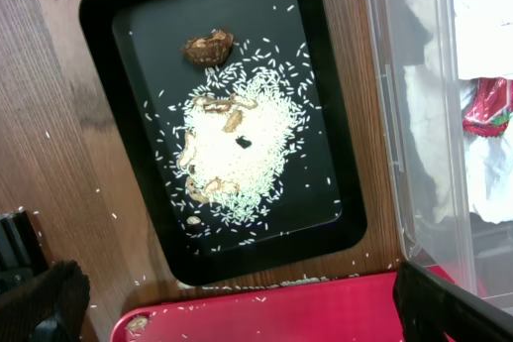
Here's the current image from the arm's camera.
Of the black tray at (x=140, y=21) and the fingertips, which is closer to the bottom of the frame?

the fingertips

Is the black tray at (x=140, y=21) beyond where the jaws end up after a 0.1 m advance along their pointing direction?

yep

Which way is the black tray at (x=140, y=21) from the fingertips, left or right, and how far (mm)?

89 mm left

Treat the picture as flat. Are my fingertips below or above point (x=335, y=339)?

above

